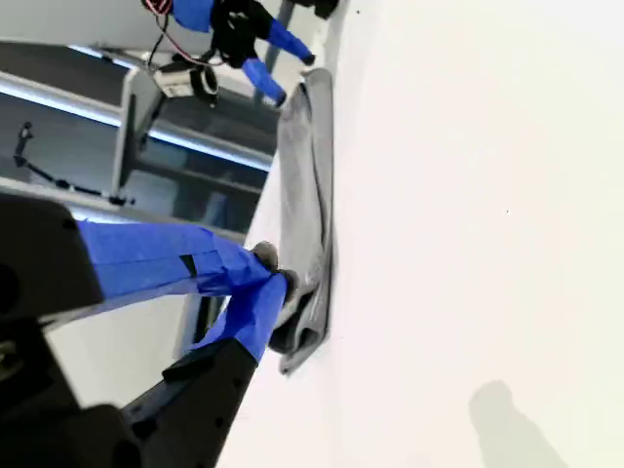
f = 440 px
### How far is the spot at pixel column 429, row 254 from me, looking through this camera, in m?
0.214 m.

### Do you think the spot at pixel column 505, row 73 or the spot at pixel column 526, row 307 is closer to the camera?
The spot at pixel column 526, row 307.

### How much farther from the camera is the spot at pixel column 458, row 293 than the spot at pixel column 563, row 325, in m?
0.051 m.

### Report the point-to-point distance between the spot at pixel column 458, row 293 and the spot at pixel column 505, row 73. Give it in m.
0.099 m.

### Tell me the distance between the camera and the spot at pixel column 605, row 58. Give it in m.
0.146 m.

### How far from the camera would you say the spot at pixel column 525, row 366 is, in m?
0.143 m.

